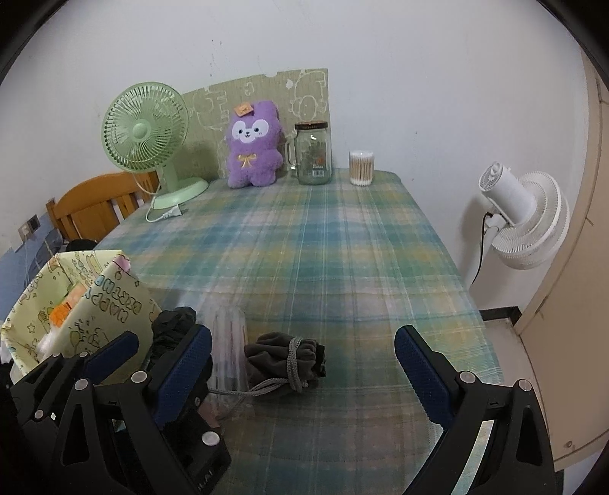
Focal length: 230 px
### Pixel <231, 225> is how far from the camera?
39 cm or so.

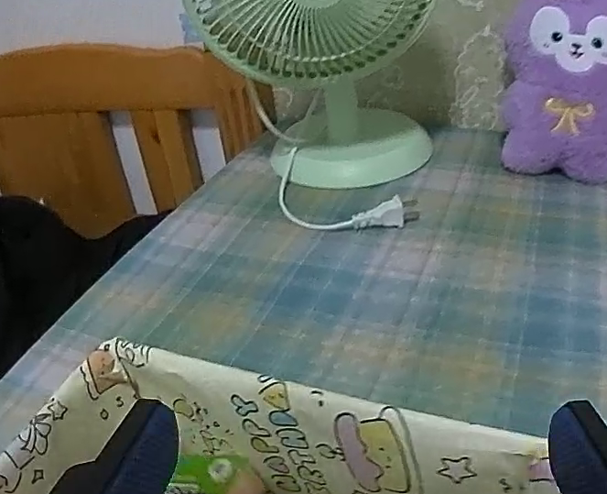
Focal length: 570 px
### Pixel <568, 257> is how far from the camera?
41 cm or so.

